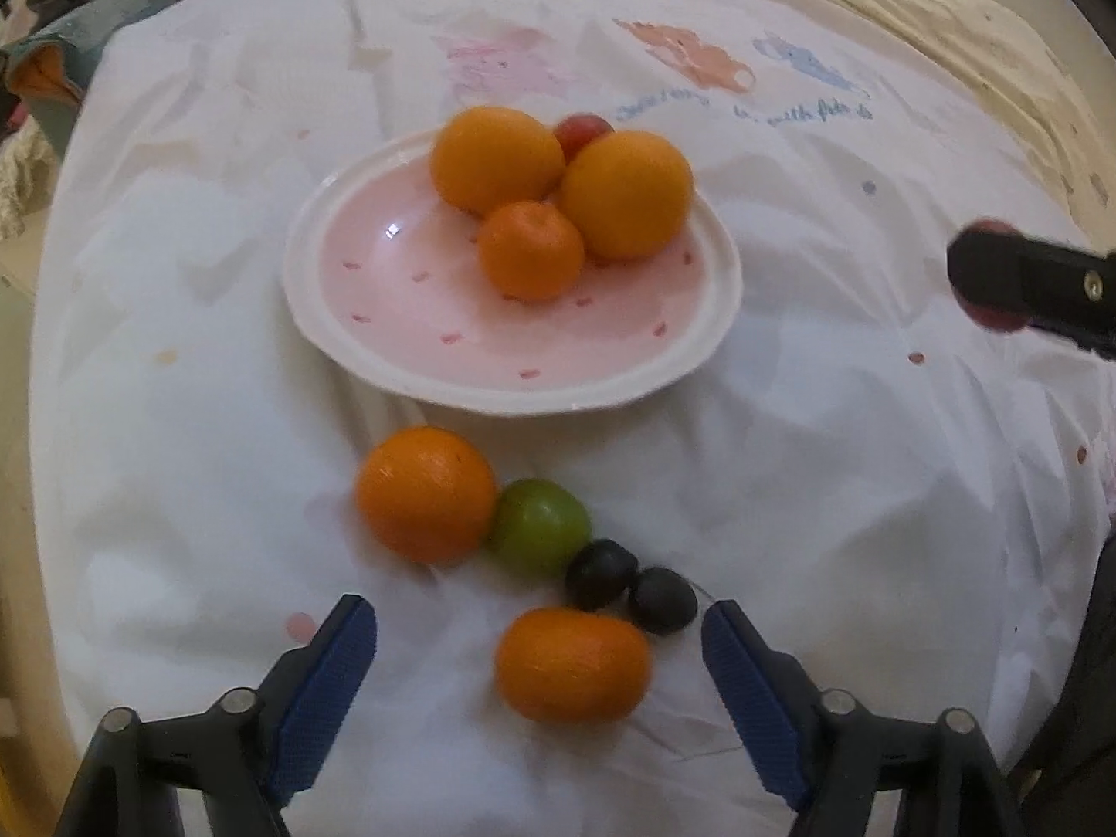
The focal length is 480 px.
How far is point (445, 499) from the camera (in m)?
0.133
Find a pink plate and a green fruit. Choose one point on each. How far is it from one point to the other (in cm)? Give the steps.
Pink plate: pixel (386, 286), depth ≈ 18.9 cm
Green fruit: pixel (541, 526), depth ≈ 14.3 cm
Difference in the image plane ≈ 11.9 cm
Depth difference = 18.9 - 14.3 = 4.6 cm
Straight-line distance = sqrt(difference in the image plane^2 + depth difference^2) = sqrt(11.9^2 + 4.6^2) = 12.8 cm
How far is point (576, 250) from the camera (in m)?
0.175
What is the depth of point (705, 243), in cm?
19.2
